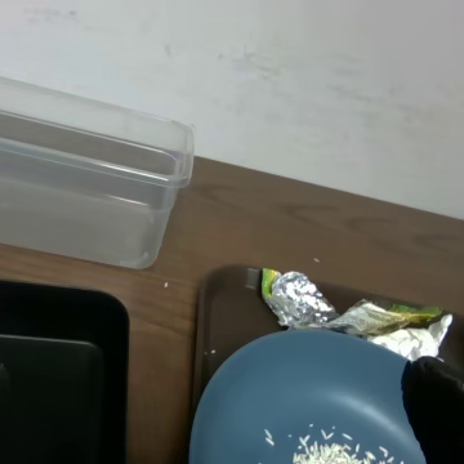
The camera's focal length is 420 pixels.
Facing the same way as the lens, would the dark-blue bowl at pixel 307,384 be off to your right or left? right
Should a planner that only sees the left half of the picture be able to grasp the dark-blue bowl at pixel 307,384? no
